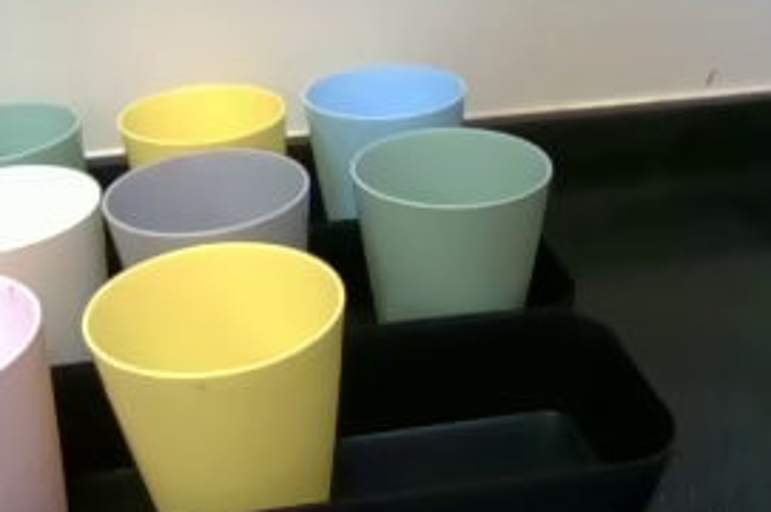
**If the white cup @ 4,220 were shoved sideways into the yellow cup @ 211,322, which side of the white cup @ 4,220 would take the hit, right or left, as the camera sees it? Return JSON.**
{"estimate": "right"}

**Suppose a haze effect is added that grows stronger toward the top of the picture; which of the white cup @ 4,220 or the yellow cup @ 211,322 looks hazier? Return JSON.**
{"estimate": "the white cup"}

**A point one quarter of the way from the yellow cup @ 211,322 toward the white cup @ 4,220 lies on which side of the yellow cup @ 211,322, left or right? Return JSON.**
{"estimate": "left"}

